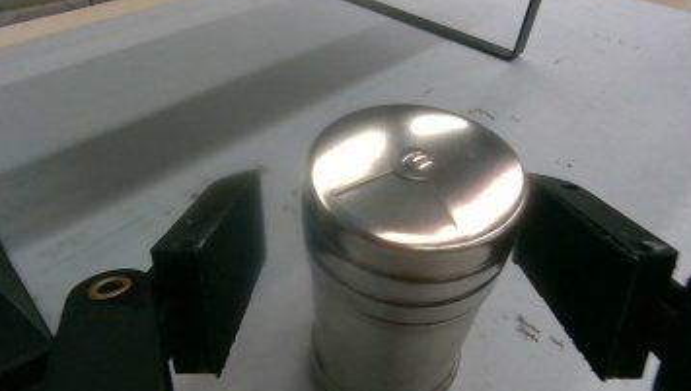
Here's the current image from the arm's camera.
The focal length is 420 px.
How far is point [614, 353] from me, looking through this camera? [centimeters] Number only. 7.2
Which of point [454, 24] and the can seen at [413, 246] is the camera farther from? point [454, 24]
